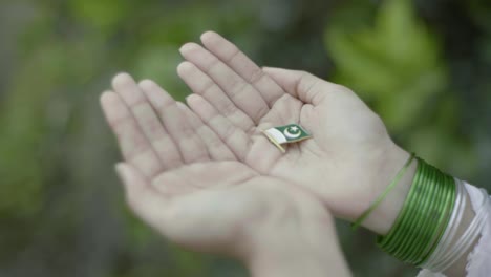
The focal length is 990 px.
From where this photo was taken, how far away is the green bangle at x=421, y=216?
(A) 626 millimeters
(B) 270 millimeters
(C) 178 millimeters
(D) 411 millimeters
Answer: A
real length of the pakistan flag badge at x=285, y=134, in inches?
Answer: 1.1 inches
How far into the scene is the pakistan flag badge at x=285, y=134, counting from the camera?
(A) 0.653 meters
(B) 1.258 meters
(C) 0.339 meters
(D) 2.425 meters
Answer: A
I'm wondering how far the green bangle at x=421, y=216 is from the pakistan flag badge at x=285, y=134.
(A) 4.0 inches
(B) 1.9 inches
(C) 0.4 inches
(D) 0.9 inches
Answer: A
